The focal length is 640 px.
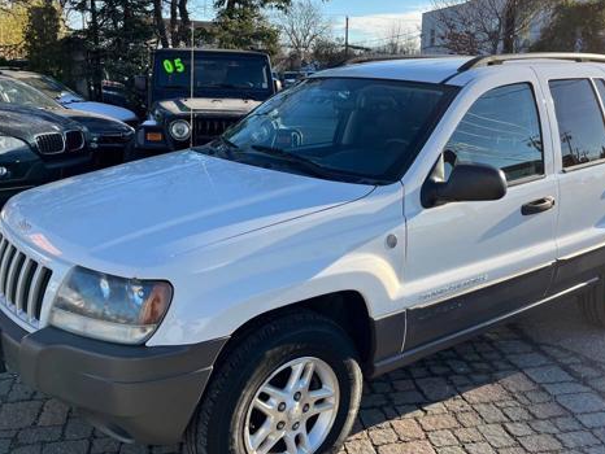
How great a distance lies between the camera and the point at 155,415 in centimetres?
241

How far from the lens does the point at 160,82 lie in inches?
353

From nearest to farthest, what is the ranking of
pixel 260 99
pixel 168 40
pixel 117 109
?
pixel 260 99 → pixel 117 109 → pixel 168 40

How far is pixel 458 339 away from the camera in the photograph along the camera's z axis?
3.39 m

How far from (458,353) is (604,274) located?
1.16m

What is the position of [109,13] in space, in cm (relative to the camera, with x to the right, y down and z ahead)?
(-614, -682, 2080)

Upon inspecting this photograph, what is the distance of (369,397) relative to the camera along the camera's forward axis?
12.0 ft

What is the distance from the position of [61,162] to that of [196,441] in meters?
5.27

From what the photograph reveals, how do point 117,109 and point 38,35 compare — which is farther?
point 38,35

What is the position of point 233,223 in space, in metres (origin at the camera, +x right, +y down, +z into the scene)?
(-0.28, -0.01, 2.62)

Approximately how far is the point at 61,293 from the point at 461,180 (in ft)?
5.76

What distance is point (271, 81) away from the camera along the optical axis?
928cm

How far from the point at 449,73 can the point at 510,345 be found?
6.65ft

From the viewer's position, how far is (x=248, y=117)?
430 centimetres

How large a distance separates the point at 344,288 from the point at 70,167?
5.32 metres

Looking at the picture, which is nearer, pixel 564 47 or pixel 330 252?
pixel 330 252

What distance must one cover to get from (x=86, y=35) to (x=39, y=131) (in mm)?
15937

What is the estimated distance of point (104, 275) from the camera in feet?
7.97

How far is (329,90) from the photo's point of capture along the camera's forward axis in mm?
3981

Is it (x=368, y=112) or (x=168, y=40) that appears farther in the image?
(x=168, y=40)

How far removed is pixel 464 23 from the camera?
50.4 feet

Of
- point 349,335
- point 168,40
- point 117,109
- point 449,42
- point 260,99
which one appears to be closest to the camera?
point 349,335

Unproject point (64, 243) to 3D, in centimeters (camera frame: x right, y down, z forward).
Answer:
(-95, 6, 262)
